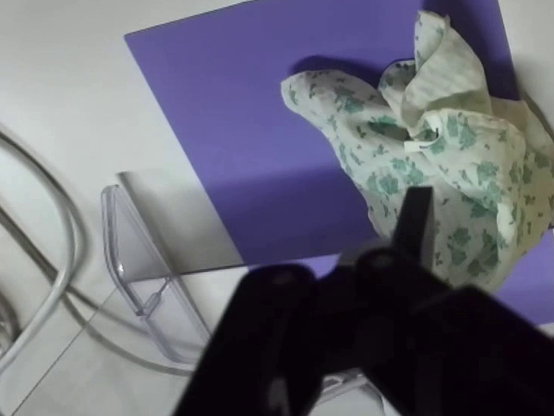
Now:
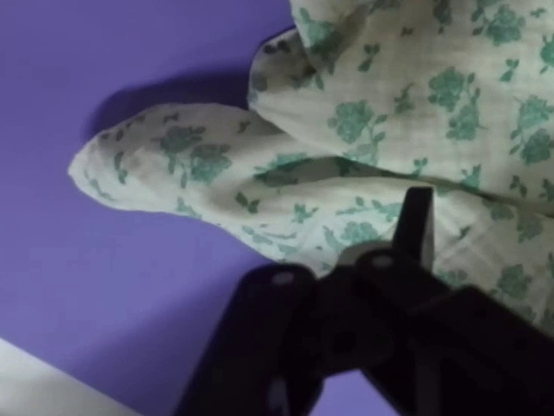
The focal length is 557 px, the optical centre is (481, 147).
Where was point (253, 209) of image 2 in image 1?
[362, 136]
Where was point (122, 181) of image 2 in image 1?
[310, 96]
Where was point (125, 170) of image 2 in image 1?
[314, 92]
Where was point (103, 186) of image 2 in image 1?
[297, 95]
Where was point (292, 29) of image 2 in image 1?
[412, 59]
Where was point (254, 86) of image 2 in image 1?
[386, 80]
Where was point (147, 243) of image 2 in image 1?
[287, 134]
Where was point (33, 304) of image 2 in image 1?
[212, 142]
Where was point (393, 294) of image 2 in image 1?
on the gripper
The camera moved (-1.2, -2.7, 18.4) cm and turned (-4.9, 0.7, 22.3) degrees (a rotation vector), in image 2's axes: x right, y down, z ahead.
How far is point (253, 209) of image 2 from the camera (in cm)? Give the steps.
Match in image 1: (362, 136)
Lens distortion: small
With the camera's turn undone = (362, 136) rotated by (4.9, -0.7, -22.3) degrees = (350, 137)
Disparity in x = 350 - 253 = 97 px
Pixels from centre = 350 - 481 = -131 px
Depth = (focal length * move right - pixels from centre * move ahead) / disparity = (557 * (-1.2) - (-131) * 18.4) / 97 = (-668.4 - (-2410.4)) / 97 = 1742 / 97 = 18.0 cm
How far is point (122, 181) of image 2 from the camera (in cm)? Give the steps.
Match in image 1: (310, 96)
Lens distortion: small
With the camera's turn undone = (310, 96) rotated by (4.9, -0.7, -22.3) degrees = (286, 120)
Disparity in x = 286 - 122 = 164 px
Pixels from centre = 286 - 481 = -195 px
Depth = (focal length * move right - pixels from centre * move ahead) / disparity = (557 * (-1.2) - (-195) * 18.4) / 164 = (-668.4 - (-3588)) / 164 = 2919.6 / 164 = 17.8 cm
